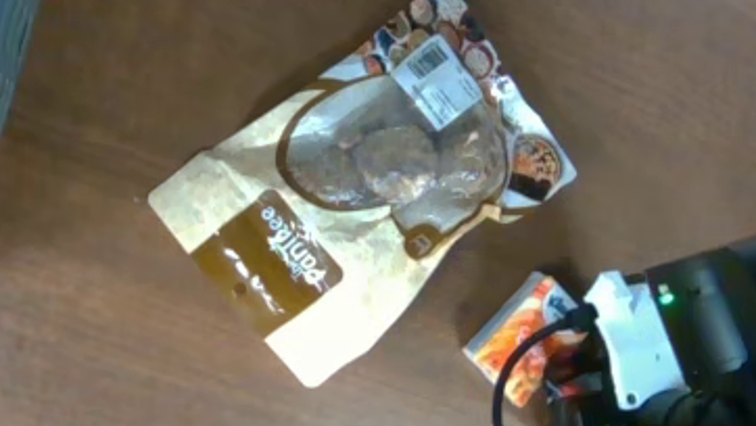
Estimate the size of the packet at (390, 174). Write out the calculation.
Actual size ≈ 22.5 cm
Endpoints: (224, 294), (514, 85)
Size in the image = √((514 − 224)² + (294 − 85)²) = 357 px
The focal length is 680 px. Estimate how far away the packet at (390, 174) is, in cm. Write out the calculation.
Depth = focal length × actual size / size in the image = 680 × 22.5 / 357 = 42.9 cm
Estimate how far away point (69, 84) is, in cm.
39.9
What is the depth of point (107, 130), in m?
0.405
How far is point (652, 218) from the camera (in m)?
0.484
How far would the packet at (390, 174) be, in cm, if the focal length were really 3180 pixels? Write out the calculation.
Depth = focal length × actual size / size in the image = 3180 × 22.5 / 357 = 200.4 cm
